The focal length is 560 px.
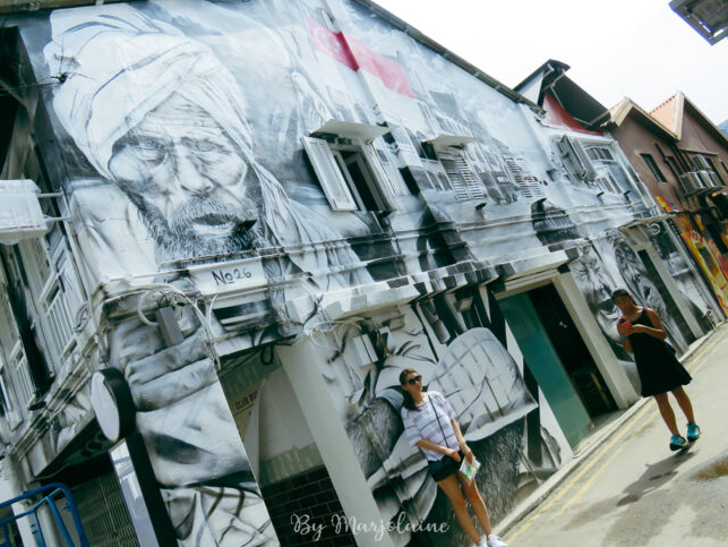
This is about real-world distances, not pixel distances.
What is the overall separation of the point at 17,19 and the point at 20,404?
530cm

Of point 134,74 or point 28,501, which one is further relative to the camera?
point 28,501

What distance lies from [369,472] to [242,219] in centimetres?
312

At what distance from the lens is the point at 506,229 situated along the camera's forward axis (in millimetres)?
10771

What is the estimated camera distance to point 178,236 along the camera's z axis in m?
5.80

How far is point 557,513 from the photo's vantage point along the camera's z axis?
639cm

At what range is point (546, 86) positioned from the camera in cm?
1693

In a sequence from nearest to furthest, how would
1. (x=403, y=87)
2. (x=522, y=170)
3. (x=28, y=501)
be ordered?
(x=28, y=501), (x=403, y=87), (x=522, y=170)

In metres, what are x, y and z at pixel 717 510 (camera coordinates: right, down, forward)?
(2.91, 1.95, 4.57)

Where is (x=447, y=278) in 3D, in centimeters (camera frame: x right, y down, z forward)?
(118, 6, 785)

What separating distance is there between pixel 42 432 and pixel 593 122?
16.8m

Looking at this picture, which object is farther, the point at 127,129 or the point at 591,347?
the point at 591,347

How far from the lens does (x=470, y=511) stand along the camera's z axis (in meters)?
6.53

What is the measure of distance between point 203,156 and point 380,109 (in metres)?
4.03

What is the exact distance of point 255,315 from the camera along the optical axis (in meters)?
5.92

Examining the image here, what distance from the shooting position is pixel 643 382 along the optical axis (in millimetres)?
6368

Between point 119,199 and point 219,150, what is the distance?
151cm

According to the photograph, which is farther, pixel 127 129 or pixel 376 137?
pixel 376 137

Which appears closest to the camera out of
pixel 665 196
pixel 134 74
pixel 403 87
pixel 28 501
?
pixel 134 74

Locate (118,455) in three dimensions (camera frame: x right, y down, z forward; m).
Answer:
(-2.12, 1.58, 4.86)

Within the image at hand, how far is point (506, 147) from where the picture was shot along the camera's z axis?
42.3 ft

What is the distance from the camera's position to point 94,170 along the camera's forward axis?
558 cm

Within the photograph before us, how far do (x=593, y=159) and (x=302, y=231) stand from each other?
41.3ft
